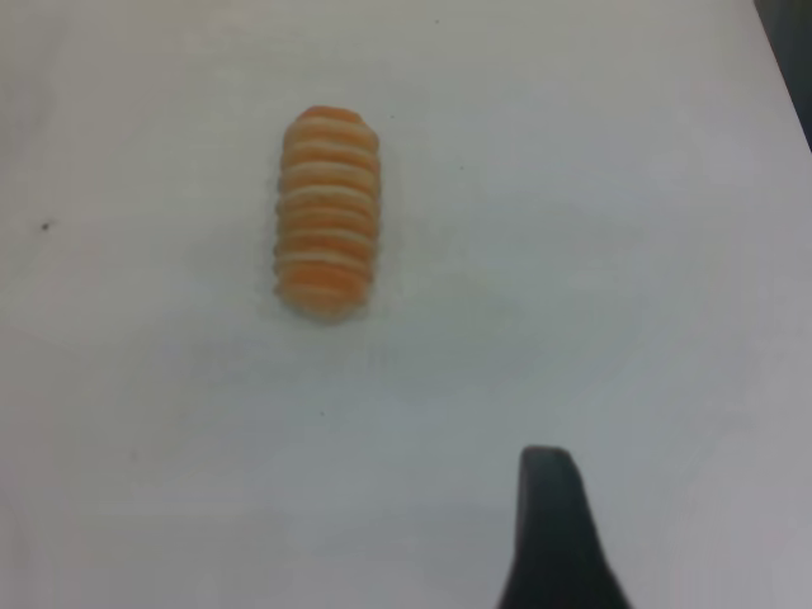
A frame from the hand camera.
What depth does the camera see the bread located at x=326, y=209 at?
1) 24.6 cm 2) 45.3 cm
2) 45.3 cm
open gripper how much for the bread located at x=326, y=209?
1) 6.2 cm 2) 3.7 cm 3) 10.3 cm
1) 6.2 cm
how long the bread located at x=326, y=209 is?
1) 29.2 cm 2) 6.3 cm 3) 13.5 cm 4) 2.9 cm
3) 13.5 cm
